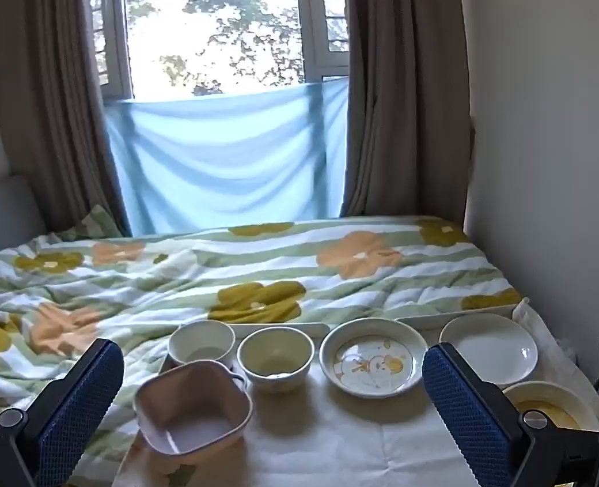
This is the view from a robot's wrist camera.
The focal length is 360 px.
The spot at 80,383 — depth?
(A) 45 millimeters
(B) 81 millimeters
B

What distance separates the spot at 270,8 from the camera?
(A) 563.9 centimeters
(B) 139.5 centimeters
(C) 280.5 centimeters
B

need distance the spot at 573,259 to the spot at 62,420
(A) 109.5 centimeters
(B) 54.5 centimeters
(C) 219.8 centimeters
A

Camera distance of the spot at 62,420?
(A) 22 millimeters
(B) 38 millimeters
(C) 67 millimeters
C

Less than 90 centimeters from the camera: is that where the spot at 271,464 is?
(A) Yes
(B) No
A

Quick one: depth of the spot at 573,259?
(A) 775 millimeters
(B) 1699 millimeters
A

